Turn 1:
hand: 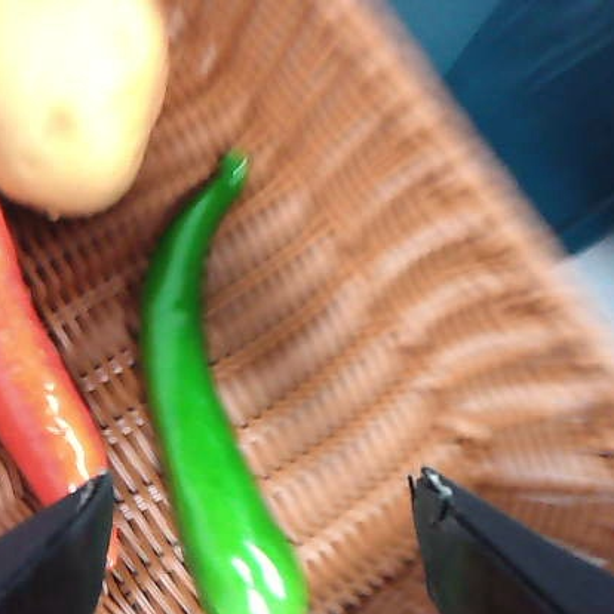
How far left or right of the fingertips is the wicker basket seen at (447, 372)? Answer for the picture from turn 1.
7 centimetres to the right or so.
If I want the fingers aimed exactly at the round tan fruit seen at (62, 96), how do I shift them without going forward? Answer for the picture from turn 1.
Go 6 centimetres to the left and 7 centimetres up.
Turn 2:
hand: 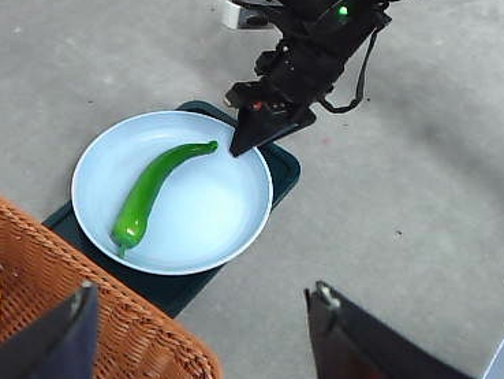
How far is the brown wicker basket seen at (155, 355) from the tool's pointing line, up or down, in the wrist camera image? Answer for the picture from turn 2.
It's 24 centimetres down.
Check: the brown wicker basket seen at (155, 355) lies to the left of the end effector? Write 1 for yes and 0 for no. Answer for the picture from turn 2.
1
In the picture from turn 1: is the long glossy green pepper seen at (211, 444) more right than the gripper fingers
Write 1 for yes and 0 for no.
0
